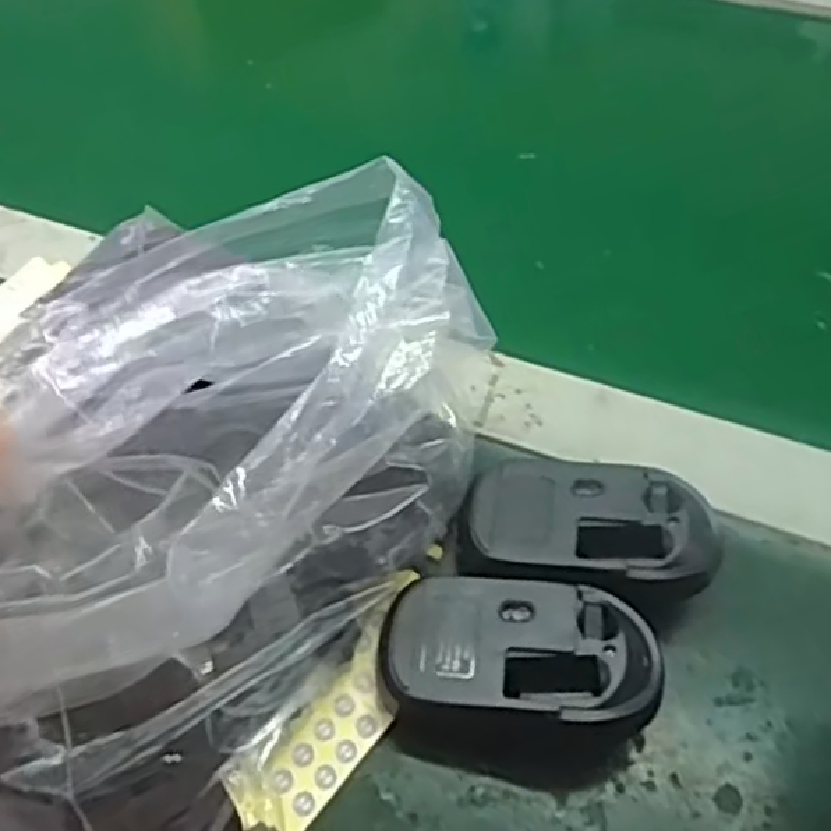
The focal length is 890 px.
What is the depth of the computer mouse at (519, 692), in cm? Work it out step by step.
Edge pixels: (376, 676), (664, 676)
Physical span: about 11.0 cm
Span in pixels = 664 - 376 = 288 px
Depth = focal length * physical span / span in pixels = 890 * 11.0 / 288 = 34.0 cm
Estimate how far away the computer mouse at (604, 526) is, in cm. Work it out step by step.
Edge pixels: (462, 504), (720, 562)
Physical span: about 11.1 cm
Span in pixels = sqrt((720 - 462)^2 + (562 - 504)^2) = 264 px
Depth = focal length * physical span / span in pixels = 890 * 11.1 / 264 = 37.4 cm
